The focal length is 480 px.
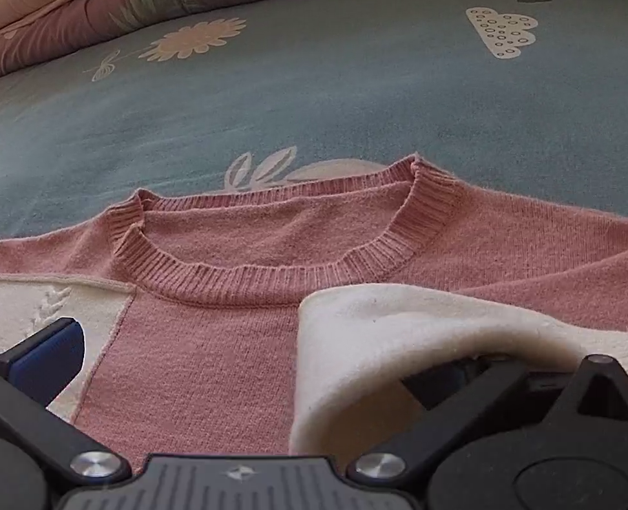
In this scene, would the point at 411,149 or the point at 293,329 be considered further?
the point at 411,149

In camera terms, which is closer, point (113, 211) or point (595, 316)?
point (595, 316)

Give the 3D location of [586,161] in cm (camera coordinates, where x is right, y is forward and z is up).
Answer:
(16.7, 25.5, 5.1)

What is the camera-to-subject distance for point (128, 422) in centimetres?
19.8

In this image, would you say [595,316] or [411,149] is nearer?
[595,316]

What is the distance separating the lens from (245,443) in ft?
0.592

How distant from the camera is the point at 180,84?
47.1 cm

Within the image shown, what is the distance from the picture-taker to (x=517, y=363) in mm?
85

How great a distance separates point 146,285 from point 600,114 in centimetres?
31.8

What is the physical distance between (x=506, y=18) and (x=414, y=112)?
0.206 m

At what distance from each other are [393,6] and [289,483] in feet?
1.826

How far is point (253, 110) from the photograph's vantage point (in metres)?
0.387

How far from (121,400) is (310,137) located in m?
0.218

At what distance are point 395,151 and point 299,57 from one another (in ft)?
0.689

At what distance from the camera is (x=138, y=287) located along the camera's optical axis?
10.33 inches

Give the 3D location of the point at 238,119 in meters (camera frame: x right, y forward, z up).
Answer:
(-0.061, 0.383, 0.112)

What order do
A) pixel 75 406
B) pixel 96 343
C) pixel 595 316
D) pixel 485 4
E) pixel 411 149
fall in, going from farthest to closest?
pixel 485 4 → pixel 411 149 → pixel 96 343 → pixel 75 406 → pixel 595 316

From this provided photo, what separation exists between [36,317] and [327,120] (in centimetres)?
24.4

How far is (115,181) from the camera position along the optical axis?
0.361 metres

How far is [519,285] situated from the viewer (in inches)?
7.92

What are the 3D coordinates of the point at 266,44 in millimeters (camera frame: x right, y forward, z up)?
(-48, 499, 233)

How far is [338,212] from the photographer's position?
0.269 metres

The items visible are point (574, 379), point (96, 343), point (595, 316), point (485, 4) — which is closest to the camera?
point (574, 379)
